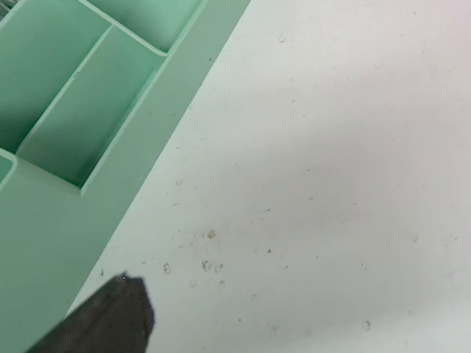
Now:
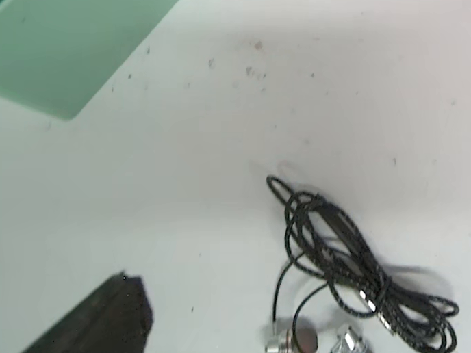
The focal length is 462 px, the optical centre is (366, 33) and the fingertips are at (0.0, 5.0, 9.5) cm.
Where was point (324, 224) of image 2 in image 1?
out of view
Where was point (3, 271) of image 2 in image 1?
out of view
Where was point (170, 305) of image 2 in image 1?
out of view
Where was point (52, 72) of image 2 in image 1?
out of view
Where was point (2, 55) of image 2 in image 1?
out of view
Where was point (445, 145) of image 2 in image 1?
[417, 288]
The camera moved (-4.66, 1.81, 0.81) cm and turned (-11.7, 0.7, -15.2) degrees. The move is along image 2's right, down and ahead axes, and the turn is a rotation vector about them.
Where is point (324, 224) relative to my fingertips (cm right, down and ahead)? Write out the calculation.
Same point in image 1: out of view, so can't triangulate
Depth by eye ≈ 23.4 cm
Right of the camera ≈ -2.1 cm
Down from the camera ≈ 9.1 cm
From the fingertips = (right, down, depth) − fingertips = (-2.1, 9.1, 23.4) − (0.0, 5.0, 9.5) = (-2.1, 4.1, 13.9) cm
Between the fingers? no
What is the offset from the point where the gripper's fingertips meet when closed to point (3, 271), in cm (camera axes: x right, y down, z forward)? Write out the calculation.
Same point in image 1: out of view, so can't triangulate
Depth by eye ≈ 21.9 cm
Right of the camera ≈ -17.2 cm
Down from the camera ≈ 10.6 cm
From the fingertips = (right, down, depth) − fingertips = (-17.2, 10.6, 21.9) − (0.0, 5.0, 9.5) = (-17.2, 5.6, 12.4) cm
Between the fingers? no
